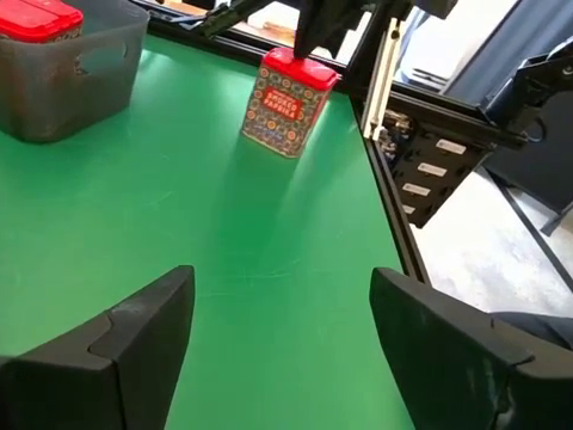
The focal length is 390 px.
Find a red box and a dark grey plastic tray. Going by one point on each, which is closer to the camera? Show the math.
Red box: at (296, 81), depth ≈ 33.5 cm
Dark grey plastic tray: at (47, 88), depth ≈ 26.5 cm
Comparison: 26.5 < 33.5
Closer to the camera: dark grey plastic tray
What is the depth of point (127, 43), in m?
0.308
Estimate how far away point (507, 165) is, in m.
1.855
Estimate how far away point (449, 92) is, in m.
2.498
